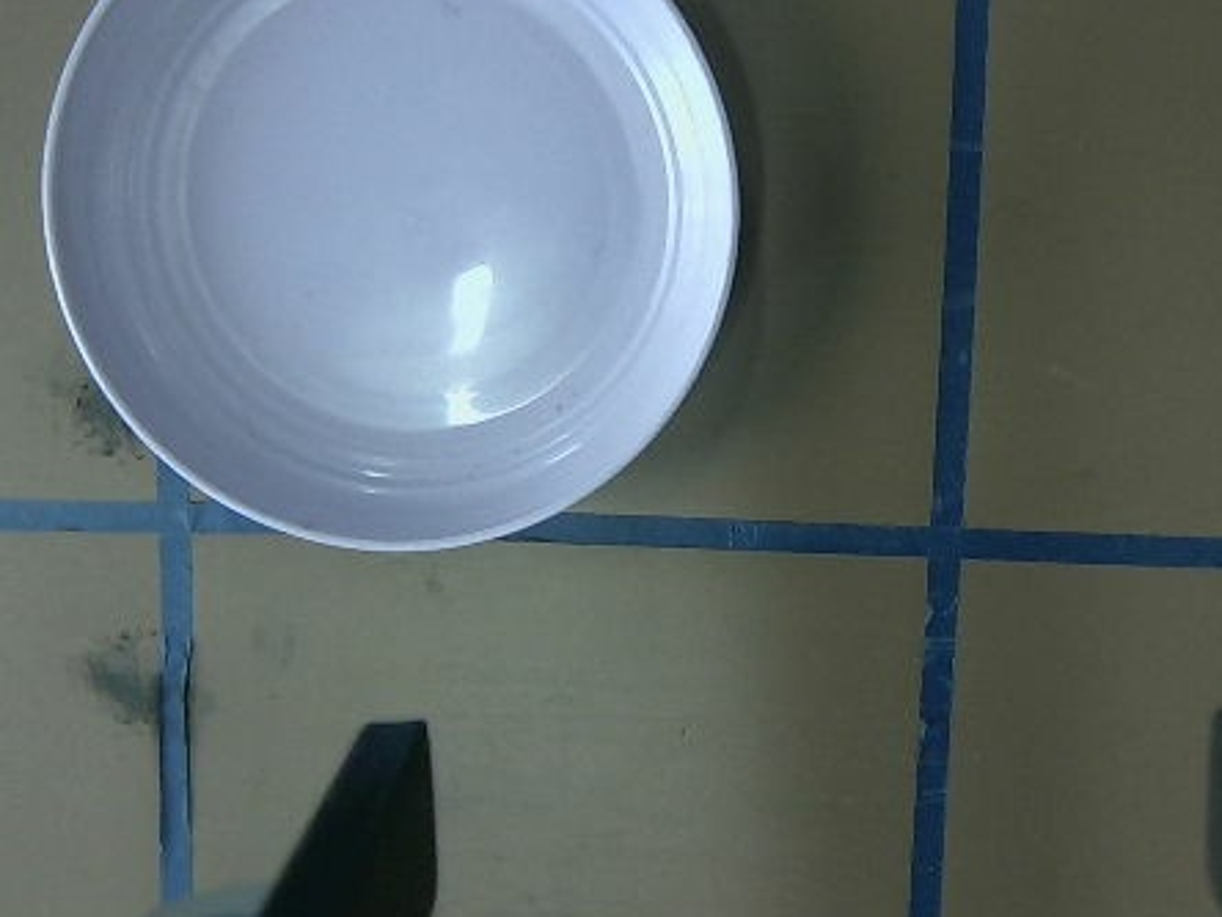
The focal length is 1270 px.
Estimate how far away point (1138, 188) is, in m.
0.383
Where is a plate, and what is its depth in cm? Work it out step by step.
Location: (389, 161)
Edges: (42, 199), (736, 199)
Span in the image = 736 - 42 = 694 px
True span ~ 20.0 cm
Distance from the camera = focal length * true span / span in the image = 1270 * 20.0 / 694 = 36.6 cm
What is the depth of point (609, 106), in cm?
38.2
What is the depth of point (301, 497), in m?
0.381
